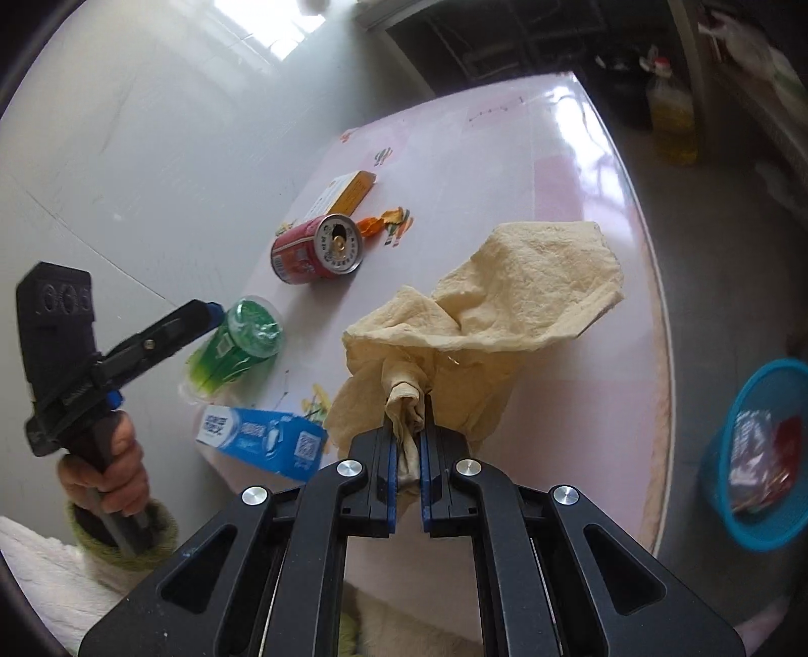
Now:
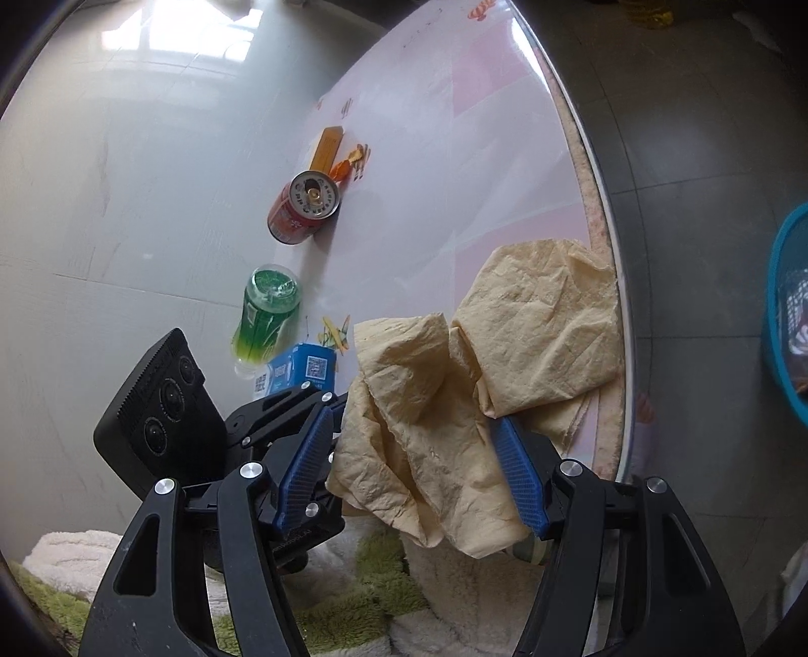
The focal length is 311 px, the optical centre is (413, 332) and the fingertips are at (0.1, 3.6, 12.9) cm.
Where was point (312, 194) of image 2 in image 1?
[337, 243]
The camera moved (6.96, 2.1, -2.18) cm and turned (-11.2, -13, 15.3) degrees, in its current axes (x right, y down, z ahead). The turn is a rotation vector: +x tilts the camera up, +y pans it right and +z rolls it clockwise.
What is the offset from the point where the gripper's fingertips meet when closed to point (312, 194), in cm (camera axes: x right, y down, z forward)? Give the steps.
In image 1: (337, 243)
Lens distortion: too large to triangulate
Estimated depth: about 29.2 cm
Right of the camera: about -10.7 cm
Down from the camera: about -14.5 cm
Offset = (right, down, depth) - fingertips = (-10.7, -14.5, 29.2) - (0.1, 3.6, 12.9) = (-10.8, -18.1, 16.3) cm
Between the fingers? no
